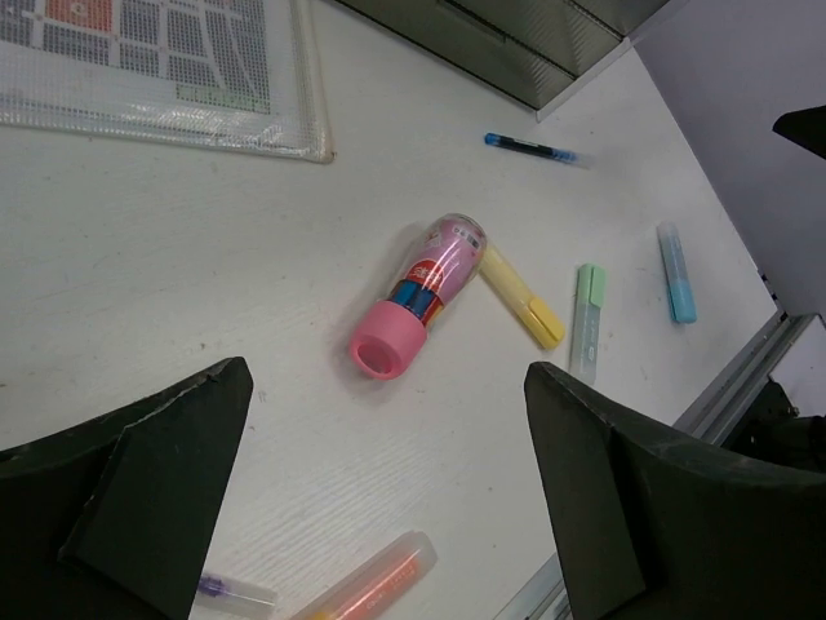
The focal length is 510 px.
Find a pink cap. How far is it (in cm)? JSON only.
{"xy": [389, 336], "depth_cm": 31.2}
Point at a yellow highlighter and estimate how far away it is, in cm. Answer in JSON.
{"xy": [543, 323], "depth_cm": 41.3}
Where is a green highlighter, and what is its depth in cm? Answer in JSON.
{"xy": [589, 277], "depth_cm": 46.6}
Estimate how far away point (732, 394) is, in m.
0.544
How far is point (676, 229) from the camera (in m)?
0.569
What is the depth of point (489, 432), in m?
0.375
